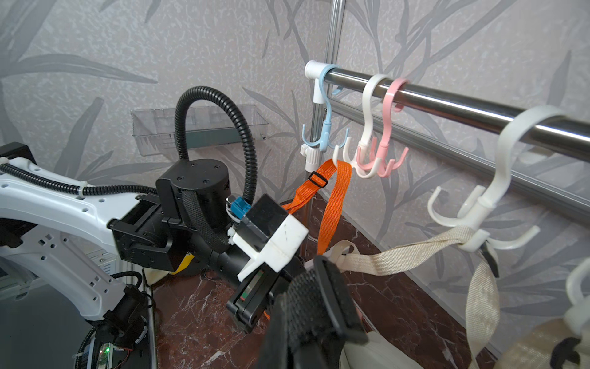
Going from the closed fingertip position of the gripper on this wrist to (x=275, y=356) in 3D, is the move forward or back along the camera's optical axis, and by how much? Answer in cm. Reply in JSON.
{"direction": "back", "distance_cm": 3.4}

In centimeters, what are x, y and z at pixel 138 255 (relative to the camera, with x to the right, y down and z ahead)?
(-17.5, 7.6, 24.3)

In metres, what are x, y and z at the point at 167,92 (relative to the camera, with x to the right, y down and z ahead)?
(-0.335, -0.243, 0.576)

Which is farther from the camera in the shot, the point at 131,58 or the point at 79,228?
the point at 131,58

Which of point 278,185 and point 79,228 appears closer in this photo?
point 79,228

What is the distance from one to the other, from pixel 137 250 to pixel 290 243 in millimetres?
198

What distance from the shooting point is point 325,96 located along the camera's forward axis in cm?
35.1

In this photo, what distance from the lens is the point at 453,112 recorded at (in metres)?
0.20

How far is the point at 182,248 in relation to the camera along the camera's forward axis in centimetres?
25.5

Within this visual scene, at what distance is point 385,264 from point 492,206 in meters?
0.12

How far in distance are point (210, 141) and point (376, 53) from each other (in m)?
0.56

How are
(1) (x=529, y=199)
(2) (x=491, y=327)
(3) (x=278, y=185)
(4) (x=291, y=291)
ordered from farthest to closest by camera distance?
1. (3) (x=278, y=185)
2. (1) (x=529, y=199)
3. (2) (x=491, y=327)
4. (4) (x=291, y=291)

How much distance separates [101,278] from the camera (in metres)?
0.39

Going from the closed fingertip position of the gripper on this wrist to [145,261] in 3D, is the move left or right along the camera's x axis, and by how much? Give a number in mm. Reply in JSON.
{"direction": "left", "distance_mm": 171}

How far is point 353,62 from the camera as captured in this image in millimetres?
705

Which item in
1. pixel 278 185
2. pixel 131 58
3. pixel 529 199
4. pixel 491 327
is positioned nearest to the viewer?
pixel 491 327

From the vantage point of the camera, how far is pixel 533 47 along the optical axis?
1.242 feet

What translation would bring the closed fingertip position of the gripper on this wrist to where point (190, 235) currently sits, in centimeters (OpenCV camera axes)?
(-12.2, 0.7, 16.1)

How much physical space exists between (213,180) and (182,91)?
0.51 m

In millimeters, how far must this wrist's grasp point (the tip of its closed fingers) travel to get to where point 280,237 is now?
57

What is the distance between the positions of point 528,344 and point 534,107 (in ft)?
1.41

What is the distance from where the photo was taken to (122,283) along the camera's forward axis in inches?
17.06

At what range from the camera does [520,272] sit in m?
0.47

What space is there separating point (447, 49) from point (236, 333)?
818mm

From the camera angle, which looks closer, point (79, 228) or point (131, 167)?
point (79, 228)

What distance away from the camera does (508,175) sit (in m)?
0.18

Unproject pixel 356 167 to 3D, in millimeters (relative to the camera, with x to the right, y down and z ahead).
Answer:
(99, -25, 303)
